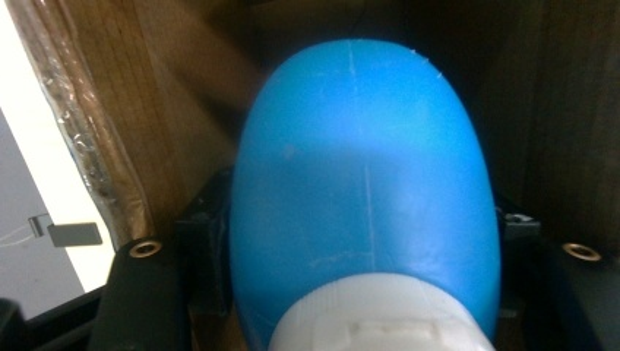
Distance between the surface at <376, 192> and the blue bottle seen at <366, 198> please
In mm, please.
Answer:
Looks like 2 mm.
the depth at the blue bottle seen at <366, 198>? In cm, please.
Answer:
Close to 6 cm.
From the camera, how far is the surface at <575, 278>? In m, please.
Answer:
I'd estimate 0.06 m.
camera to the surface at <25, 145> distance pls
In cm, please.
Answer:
25 cm.
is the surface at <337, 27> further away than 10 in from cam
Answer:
no
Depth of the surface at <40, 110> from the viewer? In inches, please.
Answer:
It's roughly 9 in from the lens.
